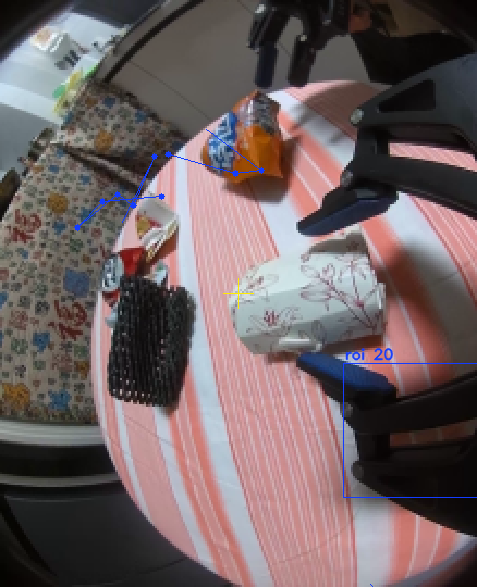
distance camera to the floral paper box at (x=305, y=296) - 10.7 cm
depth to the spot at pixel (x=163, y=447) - 21.3 cm
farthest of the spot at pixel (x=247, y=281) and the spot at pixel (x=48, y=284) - The spot at pixel (x=48, y=284)
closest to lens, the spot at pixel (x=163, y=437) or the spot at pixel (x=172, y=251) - The spot at pixel (x=163, y=437)
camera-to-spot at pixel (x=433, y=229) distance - 10.9 cm
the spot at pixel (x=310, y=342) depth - 11.4 cm
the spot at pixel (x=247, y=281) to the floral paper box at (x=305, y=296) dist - 3.8 cm
